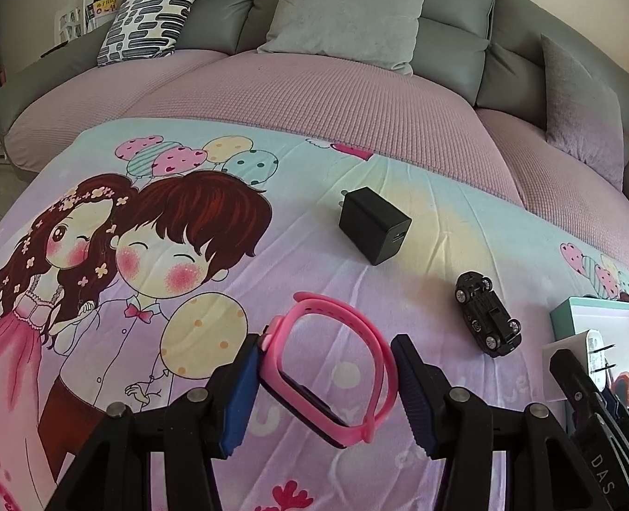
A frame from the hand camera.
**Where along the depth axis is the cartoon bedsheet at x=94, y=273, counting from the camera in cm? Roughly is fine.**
19 centimetres

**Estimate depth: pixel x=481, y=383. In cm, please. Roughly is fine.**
17 centimetres

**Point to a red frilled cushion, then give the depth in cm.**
Not in this picture

